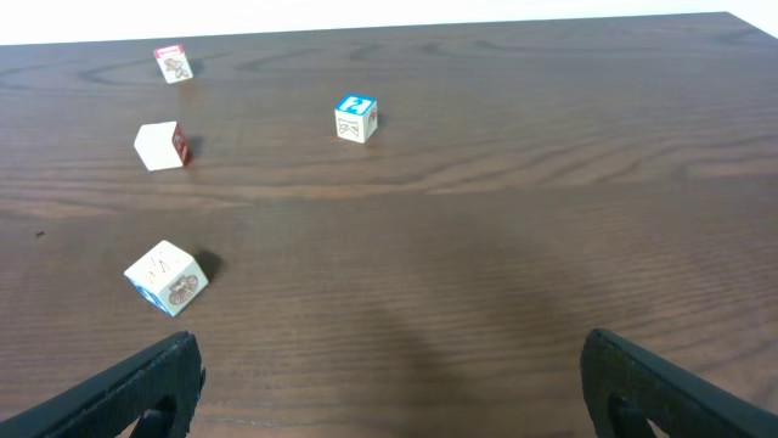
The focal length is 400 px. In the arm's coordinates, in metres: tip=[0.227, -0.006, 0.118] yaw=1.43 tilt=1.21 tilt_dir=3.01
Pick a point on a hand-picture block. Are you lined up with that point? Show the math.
Hand-picture block: at (161, 140)
Where the gripper would land if it went straight down: below the image
Gap right in the image ≈ -0.193 m
Gap up in the image ≈ 0.234 m
Image right, in the arm's axes = (cos(yaw), sin(yaw)) = (cos(1.43), sin(1.43)) = (0.140, 0.990)
Image up, in the arm's axes = (-sin(yaw), cos(yaw)) = (-0.990, 0.140)
Move = gap right · image right + gap up · image up = -0.193 · (0.140, 0.990) + 0.234 · (-0.990, 0.140) = (-0.259, -0.158) m
New position = tip + move = (0.227, -0.006) + (-0.259, -0.158) = (-0.032, -0.164) m
Distance to move = √((-0.259)² + (-0.158)²) = 0.303 m
Lined up (within 0.02 m)? 0.303 ≥ 0.02, so no
